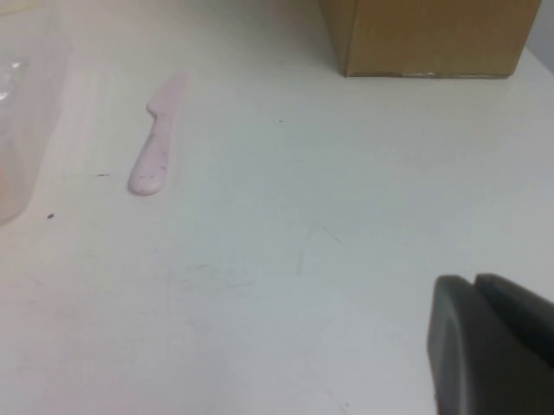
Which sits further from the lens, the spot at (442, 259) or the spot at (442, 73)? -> spot at (442, 73)
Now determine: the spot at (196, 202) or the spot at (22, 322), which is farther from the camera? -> spot at (196, 202)
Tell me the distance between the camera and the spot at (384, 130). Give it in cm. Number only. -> 39.8
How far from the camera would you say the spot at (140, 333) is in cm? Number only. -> 25.8
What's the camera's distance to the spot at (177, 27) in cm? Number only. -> 53.3
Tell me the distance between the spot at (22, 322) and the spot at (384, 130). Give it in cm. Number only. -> 27.7
